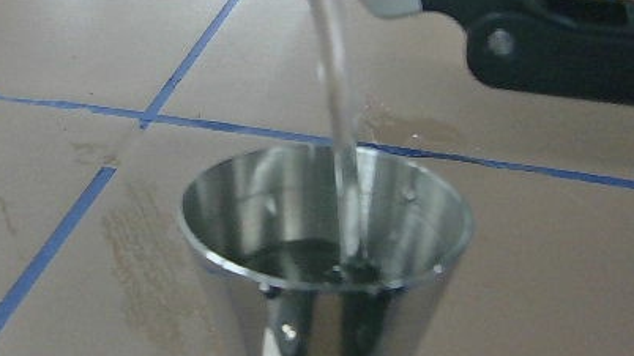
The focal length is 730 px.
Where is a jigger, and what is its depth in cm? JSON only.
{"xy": [322, 339], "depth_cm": 15.4}
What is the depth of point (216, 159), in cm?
51.5
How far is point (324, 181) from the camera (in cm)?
20.3
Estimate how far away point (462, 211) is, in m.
0.179
